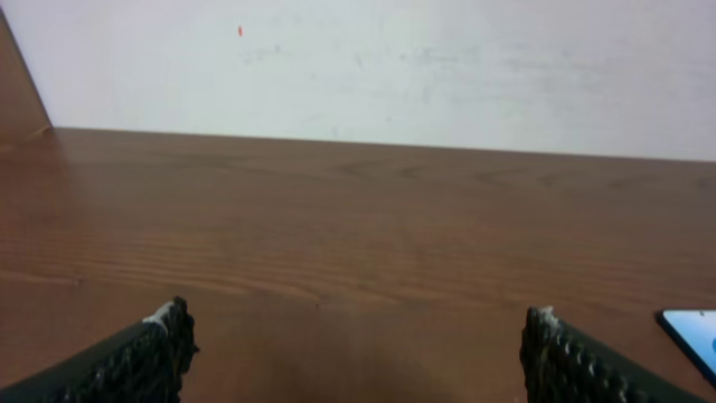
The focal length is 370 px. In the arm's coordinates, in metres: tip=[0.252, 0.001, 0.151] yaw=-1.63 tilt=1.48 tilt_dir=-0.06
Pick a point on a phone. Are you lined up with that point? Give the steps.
Phone: pixel (687, 324)
Spot straight below the gripper: below the image
Gap right in the image ≈ 0.275 m
Gap up in the image ≈ 0.140 m
Image right, in the arm's axes = (cos(yaw), sin(yaw)) = (cos(-1.63), sin(-1.63)) = (-0.059, -0.998)
Image up, in the arm's axes = (-sin(yaw), cos(yaw)) = (0.998, -0.059)
Move = gap right × image right + gap up × image up = 0.275 × (-0.059, -0.998) + 0.140 × (0.998, -0.059) = (0.123, -0.283) m
New position = tip + move = (0.252, 0.001) + (0.123, -0.283) = (0.375, -0.282) m
Distance to move = √(0.123² + (-0.283)²) = 0.309 m
Lined up (within 0.02 m)? 0.309 ≥ 0.02, so no
